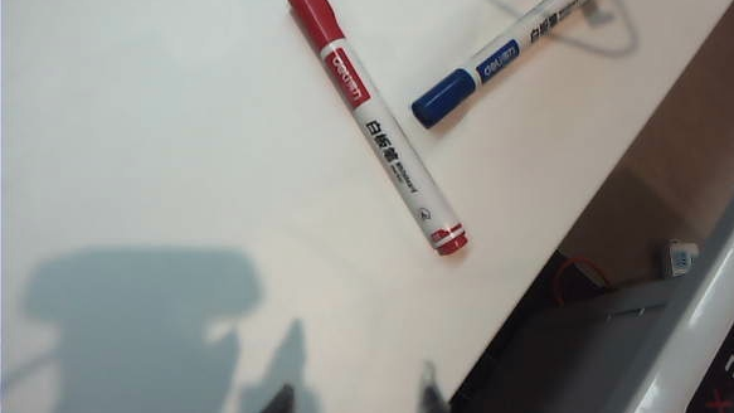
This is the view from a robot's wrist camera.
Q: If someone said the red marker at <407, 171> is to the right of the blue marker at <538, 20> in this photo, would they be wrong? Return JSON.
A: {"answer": "yes"}
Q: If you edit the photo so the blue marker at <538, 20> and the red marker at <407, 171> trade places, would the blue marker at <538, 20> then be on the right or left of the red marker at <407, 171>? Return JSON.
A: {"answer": "left"}
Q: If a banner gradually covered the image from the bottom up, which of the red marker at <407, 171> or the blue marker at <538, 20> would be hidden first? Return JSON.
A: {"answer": "the red marker"}
